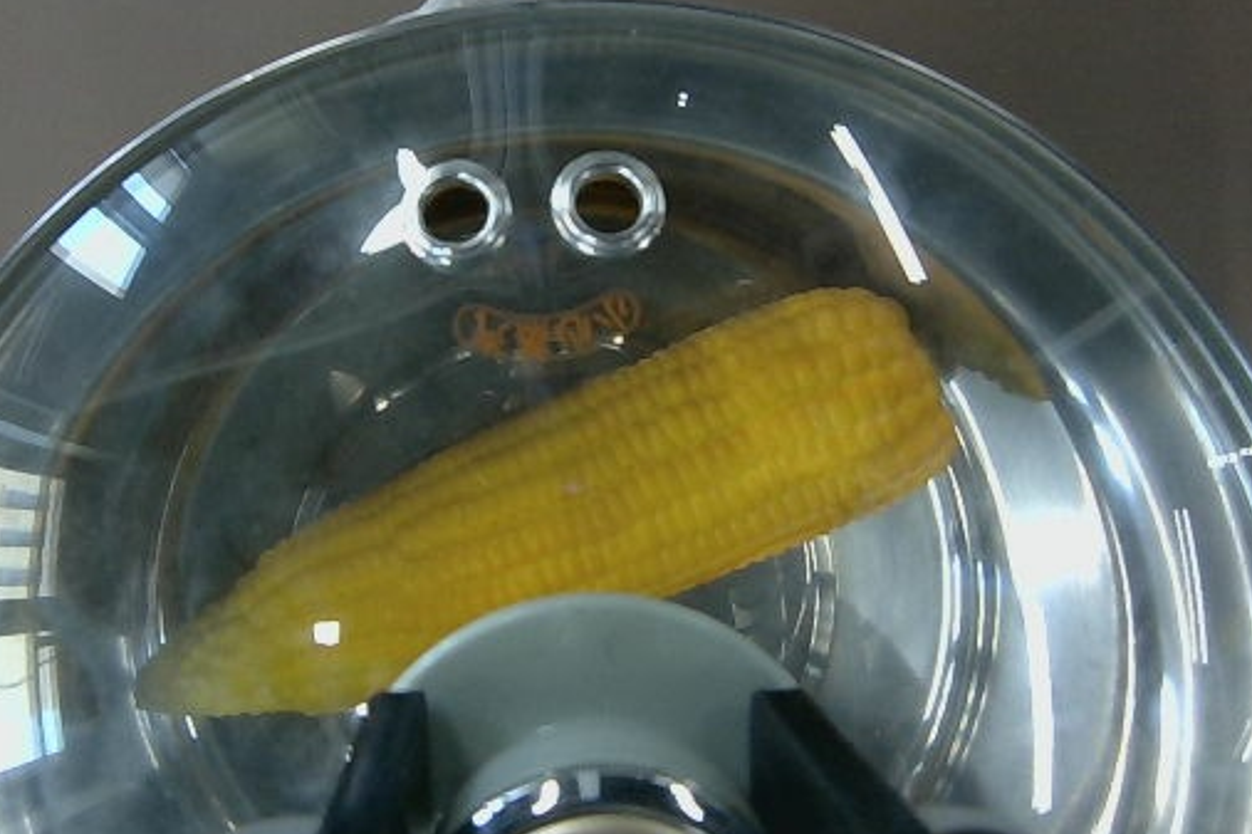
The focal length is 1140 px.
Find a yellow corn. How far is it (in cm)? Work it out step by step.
Location: (790, 419)
Endpoints: (142, 702), (927, 359)
Size in the image = sqrt((927 - 142)**2 + (702 - 359)**2) = 857 px
True size ~ 17.2 cm
Distance = focal length * true size / size in the image = 1140 * 17.2 / 857 = 22.9 cm
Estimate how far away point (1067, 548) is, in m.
0.215
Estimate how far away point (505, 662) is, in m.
0.150
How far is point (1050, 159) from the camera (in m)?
0.186
